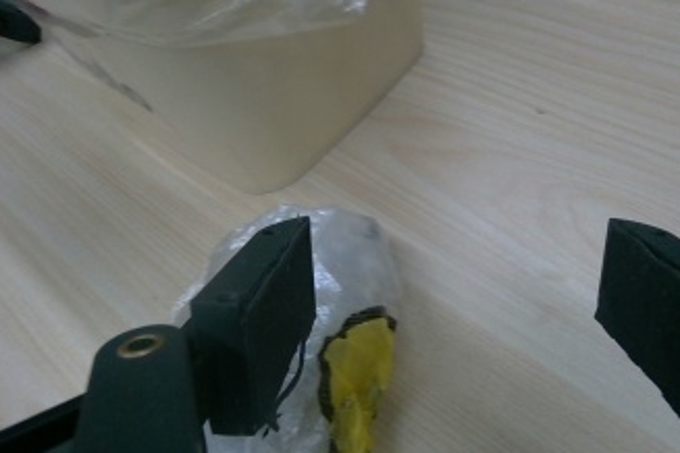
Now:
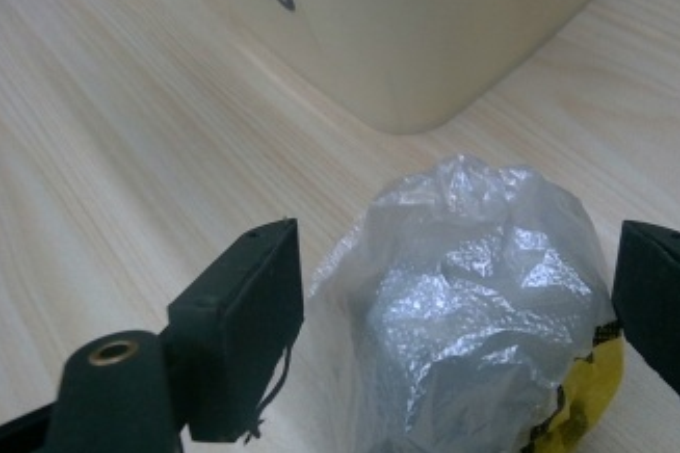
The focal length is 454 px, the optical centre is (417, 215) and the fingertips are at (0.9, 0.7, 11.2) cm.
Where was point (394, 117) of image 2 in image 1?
[253, 181]
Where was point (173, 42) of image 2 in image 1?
[74, 142]
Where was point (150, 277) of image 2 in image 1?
[56, 342]
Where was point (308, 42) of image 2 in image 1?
[173, 132]
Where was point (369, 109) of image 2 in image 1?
[233, 177]
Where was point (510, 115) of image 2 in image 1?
[350, 165]
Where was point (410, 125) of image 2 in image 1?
[269, 185]
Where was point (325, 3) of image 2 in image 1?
[169, 105]
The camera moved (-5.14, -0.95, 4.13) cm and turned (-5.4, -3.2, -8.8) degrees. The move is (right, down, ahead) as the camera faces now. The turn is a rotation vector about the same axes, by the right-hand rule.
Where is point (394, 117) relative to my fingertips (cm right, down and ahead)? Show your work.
Match in image 1: (253, 181)
Lens distortion: small
Without the rotation = (253, 181) rotated by (5.4, 3.2, 8.8) degrees = (289, 116)
Parallax in x = 289 − 394 = -105 px
Pixels from centre = 289 − 417 = -128 px
Depth = (focal length × move right − pixels from centre × move ahead) ÷ parallax = (454 × (-5.14) − (-128) × 4.13) ÷ (-105) = (-2333.56 − (-528.64)) ÷ (-105) = -1804.92 ÷ (-105) = 17.2 cm
Right of the camera = (x − centre x) × depth ÷ focal length = (394 − 417) × 17.2 ÷ 454 = -0.9 cm
Down from the camera = (y − centre y) × depth ÷ focal length = (117 − 215) × 17.2 ÷ 454 = -3.7 cm
Offset = (right, down, depth) − fingertips = (-0.9, -3.7, 17.2) − (0.9, 0.7, 11.2) = (-1.8, -4.4, 6.0) cm
Would closing now pinch that exact spot? no
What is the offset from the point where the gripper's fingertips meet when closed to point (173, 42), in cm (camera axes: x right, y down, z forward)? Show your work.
Match in image 1: (74, 142)
Lens distortion: small
Without the rotation = (74, 142) rotated by (5.4, 3.2, 8.8) degrees = (122, 52)
Parallax in x = 122 − 173 = -51 px
Pixels from centre = 122 − 417 = -295 px
Depth = (focal length × move right − pixels from centre × move ahead) ÷ parallax = (454 × (-5.14) − (-295) × 4.13) ÷ (-51) = (-2333.56 − (-1218.35)) ÷ (-51) = -1115.21 ÷ (-51) = 21.9 cm
Right of the camera = (x − centre x) × depth ÷ focal length = (173 − 417) × 21.9 ÷ 454 = -11.8 cm
Down from the camera = (y − centre y) × depth ÷ focal length = (42 − 215) × 21.9 ÷ 454 = -8.3 cm
Offset = (right, down, depth) − fingertips = (-11.8, -8.3, 21.9) − (0.9, 0.7, 11.2) = (-12.7, -9.0, 10.7) cm
Would closing now pinch that exact spot? no
